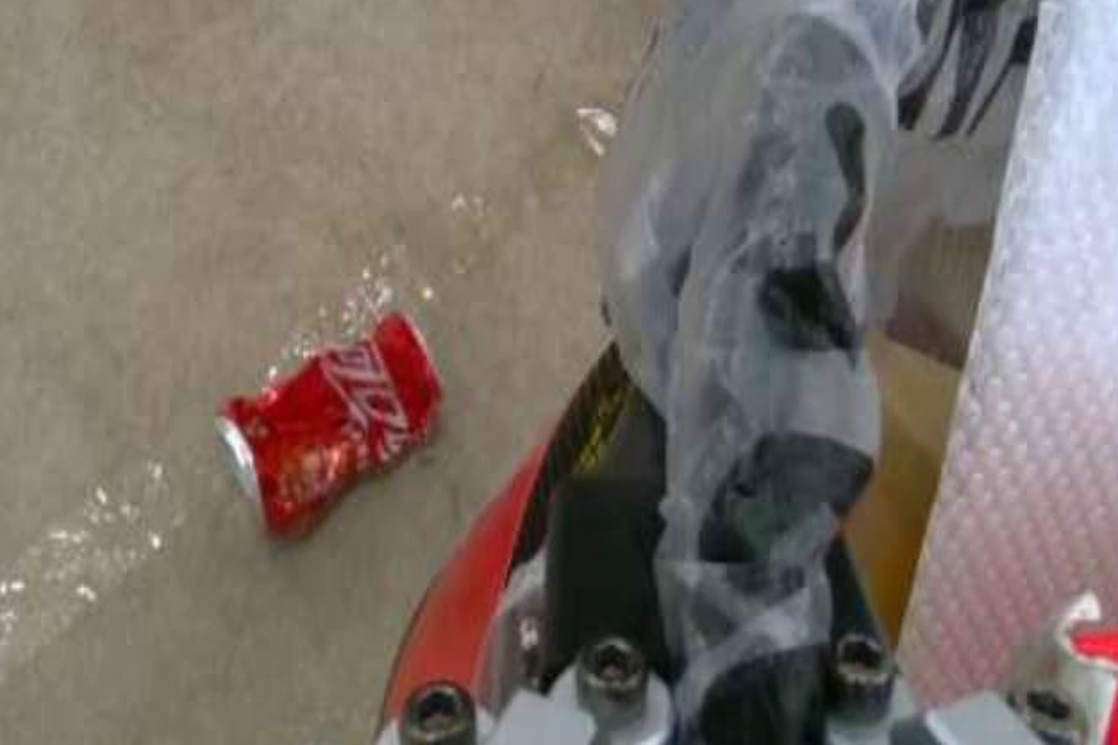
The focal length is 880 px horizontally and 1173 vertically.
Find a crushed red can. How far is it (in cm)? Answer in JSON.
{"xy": [333, 420], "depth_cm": 51.2}
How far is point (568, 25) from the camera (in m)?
0.748
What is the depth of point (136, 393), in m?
0.521
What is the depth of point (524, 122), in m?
0.689
